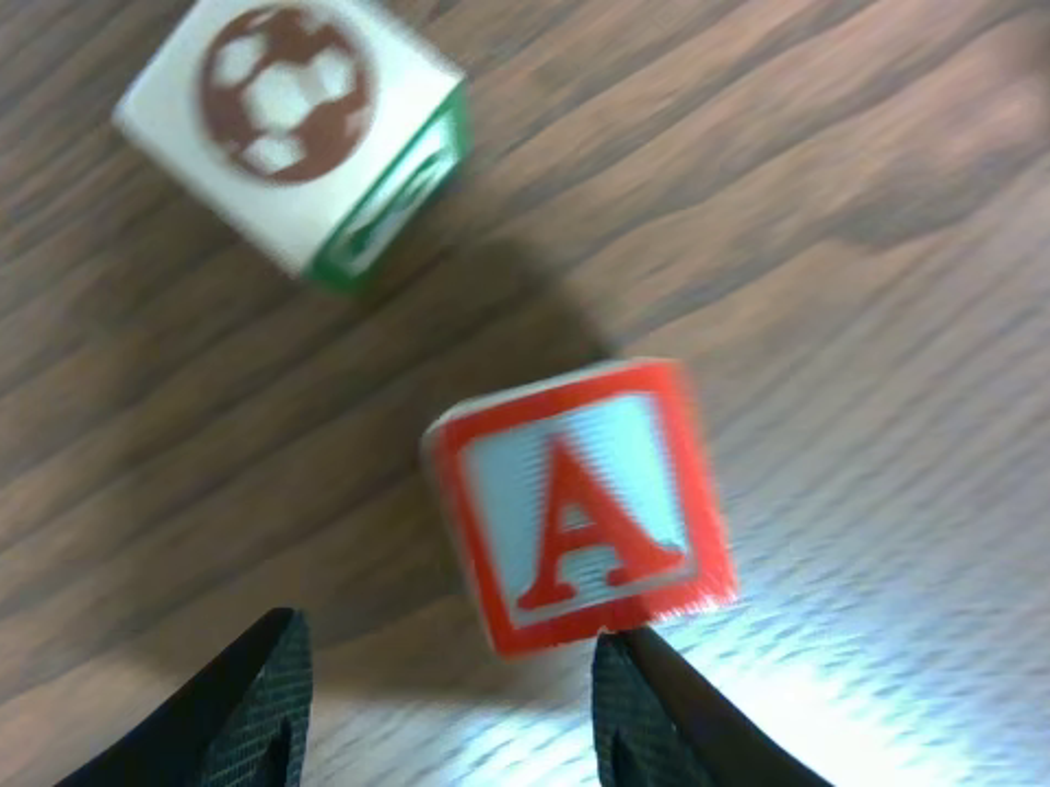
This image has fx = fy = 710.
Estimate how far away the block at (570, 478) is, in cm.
8.3
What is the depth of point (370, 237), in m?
0.10
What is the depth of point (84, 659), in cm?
11.9
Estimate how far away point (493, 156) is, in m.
0.11
